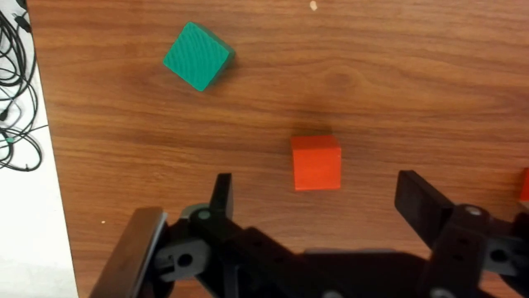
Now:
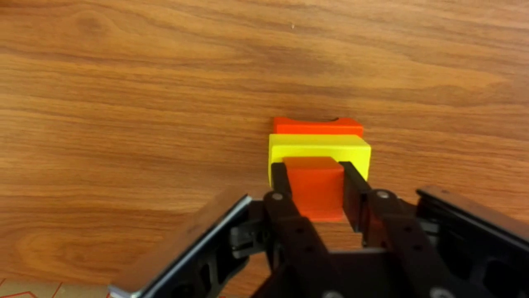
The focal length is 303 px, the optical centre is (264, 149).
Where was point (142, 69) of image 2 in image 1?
[387, 122]
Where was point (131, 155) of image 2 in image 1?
[357, 208]
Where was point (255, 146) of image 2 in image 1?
[497, 197]
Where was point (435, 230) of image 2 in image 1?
on the gripper
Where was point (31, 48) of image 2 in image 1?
[275, 107]
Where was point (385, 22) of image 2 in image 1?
out of view
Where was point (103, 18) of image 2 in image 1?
[355, 73]
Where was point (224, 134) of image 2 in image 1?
[464, 186]
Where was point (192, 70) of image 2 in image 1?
[442, 121]
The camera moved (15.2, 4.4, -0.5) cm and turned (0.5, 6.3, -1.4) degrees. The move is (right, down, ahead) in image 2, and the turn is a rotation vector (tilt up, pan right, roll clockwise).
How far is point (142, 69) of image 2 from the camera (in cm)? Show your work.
Same point in image 1: (387, 122)
Lens distortion: small
With the camera's turn undone = (387, 122) rotated by (-0.5, -6.3, 1.4) degrees = (350, 128)
Disparity in x = 350 - 142 = 208 px
Pixels from centre = 350 - 264 = 86 px
Depth = (focal length * move right - pixels from centre * move ahead) / disparity = (303 * 15.2 - 86 * (-0.5)) / 208 = (4605.6 - (-43)) / 208 = 4648.6 / 208 = 22.3 cm
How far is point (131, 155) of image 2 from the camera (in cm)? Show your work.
Same point in image 1: (357, 208)
Lens distortion: small
With the camera's turn undone = (357, 208) rotated by (-0.5, -6.3, 1.4) degrees = (320, 211)
Disparity in x = 320 - 131 = 189 px
Pixels from centre = 320 - 264 = 56 px
Depth = (focal length * move right - pixels from centre * move ahead) / disparity = (303 * 15.2 - 56 * (-0.5)) / 189 = (4605.6 - (-28)) / 189 = 4633.6 / 189 = 24.5 cm
